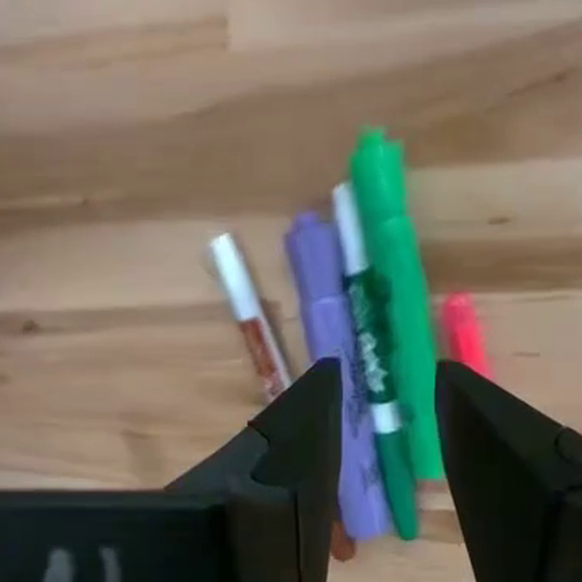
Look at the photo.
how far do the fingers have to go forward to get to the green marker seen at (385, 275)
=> About 0.072 meters.
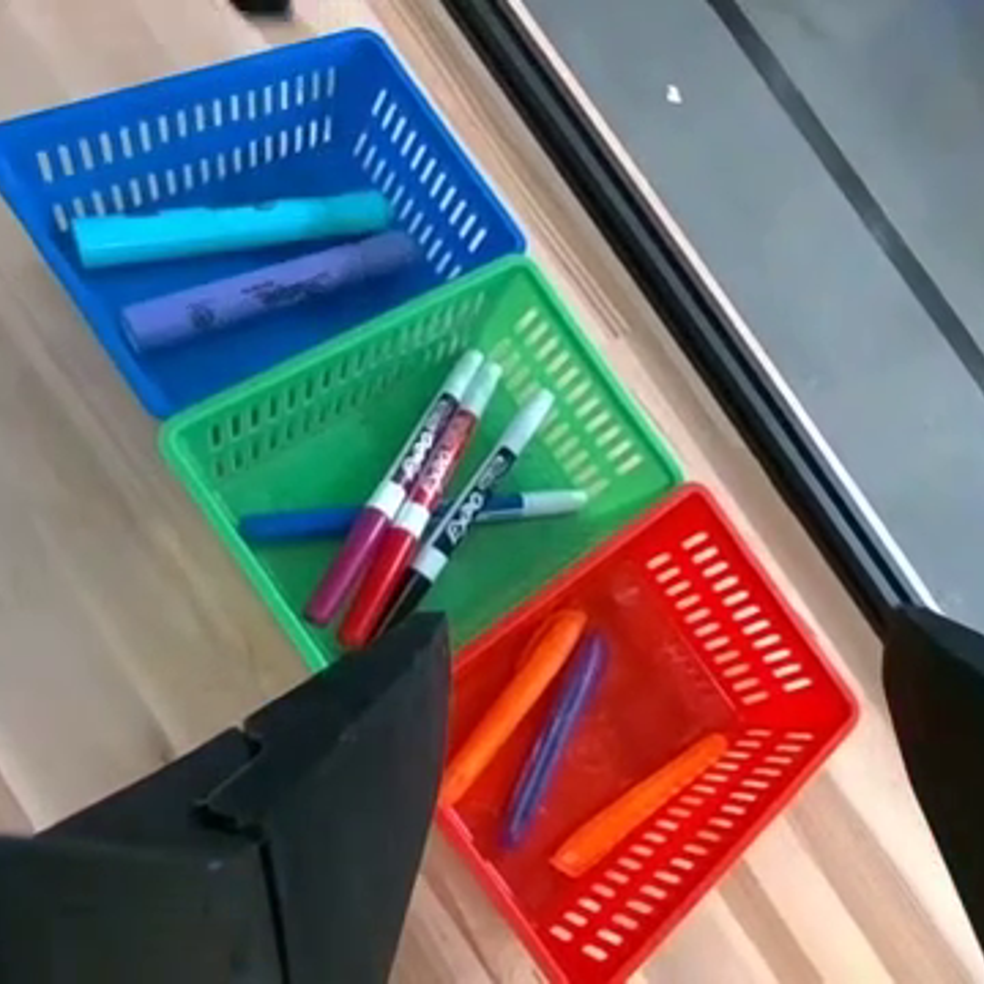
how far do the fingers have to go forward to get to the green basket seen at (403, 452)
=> About 0.228 meters.
